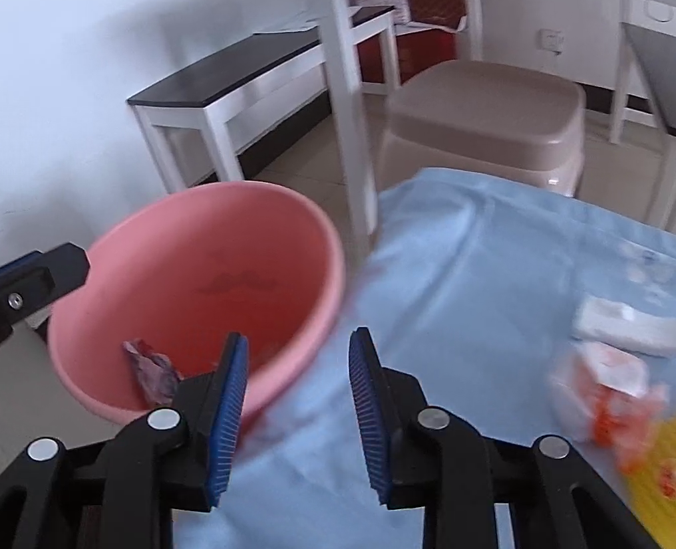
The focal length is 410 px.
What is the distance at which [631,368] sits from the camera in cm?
17.1

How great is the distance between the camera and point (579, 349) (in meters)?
0.184

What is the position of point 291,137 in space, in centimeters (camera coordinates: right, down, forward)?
(-17.3, -51.8, 148.3)

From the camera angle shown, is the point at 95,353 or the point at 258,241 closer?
the point at 95,353

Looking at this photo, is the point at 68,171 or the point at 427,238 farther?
the point at 68,171

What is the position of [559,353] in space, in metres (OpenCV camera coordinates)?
(0.140, 0.052, 0.228)

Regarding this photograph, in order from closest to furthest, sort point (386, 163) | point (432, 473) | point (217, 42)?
point (432, 473) < point (386, 163) < point (217, 42)

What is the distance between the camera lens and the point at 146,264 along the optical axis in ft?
1.165

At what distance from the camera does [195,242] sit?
0.375 m

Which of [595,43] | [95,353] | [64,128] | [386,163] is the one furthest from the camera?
[595,43]

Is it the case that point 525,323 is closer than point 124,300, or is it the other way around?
point 525,323

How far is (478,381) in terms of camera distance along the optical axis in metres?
0.228

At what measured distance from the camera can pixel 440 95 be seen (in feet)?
1.770

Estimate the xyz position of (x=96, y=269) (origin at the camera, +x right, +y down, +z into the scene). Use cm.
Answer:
(-20.7, -0.1, 31.0)

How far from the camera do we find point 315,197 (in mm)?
1268

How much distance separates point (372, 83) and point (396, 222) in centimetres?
145.6

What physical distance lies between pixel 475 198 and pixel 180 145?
0.988 m

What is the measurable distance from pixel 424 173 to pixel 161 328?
0.969 feet

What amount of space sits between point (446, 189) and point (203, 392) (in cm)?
28.0

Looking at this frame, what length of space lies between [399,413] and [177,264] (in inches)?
13.38

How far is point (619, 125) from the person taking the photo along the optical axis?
119.5cm

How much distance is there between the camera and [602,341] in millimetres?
220

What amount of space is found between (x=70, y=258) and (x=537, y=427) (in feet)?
0.801
